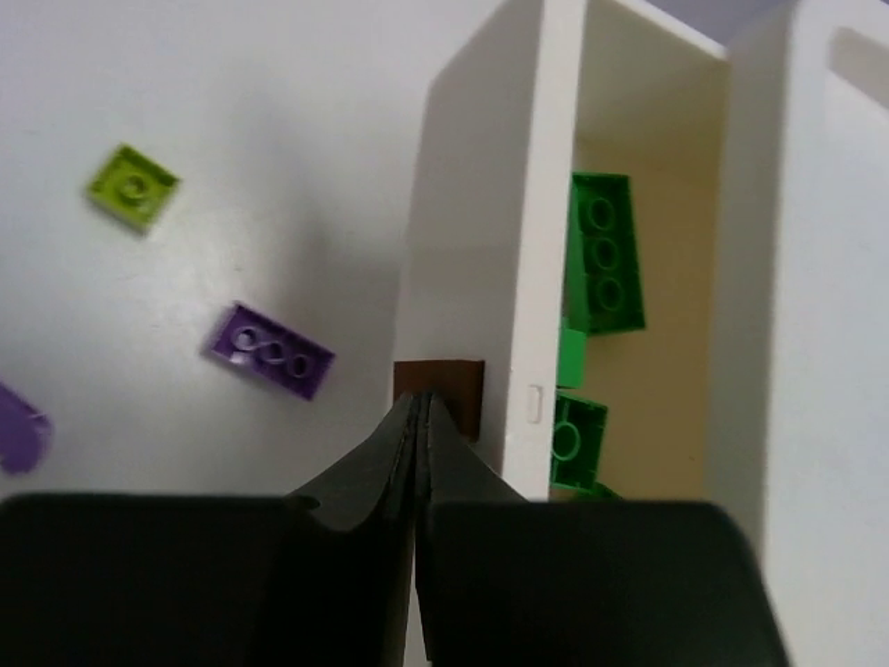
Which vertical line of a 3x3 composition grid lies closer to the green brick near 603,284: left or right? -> right
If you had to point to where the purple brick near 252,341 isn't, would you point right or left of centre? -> right
